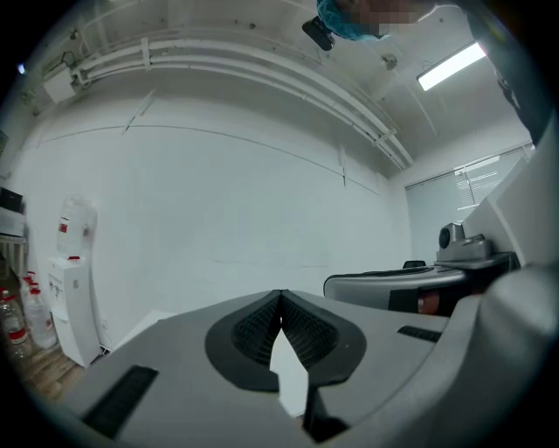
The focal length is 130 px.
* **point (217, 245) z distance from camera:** 88.0 centimetres
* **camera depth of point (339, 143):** 161.4 centimetres
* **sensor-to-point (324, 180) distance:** 134.3 centimetres
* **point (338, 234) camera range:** 130.3 centimetres
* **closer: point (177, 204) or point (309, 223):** point (177, 204)
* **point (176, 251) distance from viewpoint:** 76.8 centimetres
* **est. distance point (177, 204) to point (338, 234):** 145.4 centimetres
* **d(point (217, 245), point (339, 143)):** 196.6 centimetres
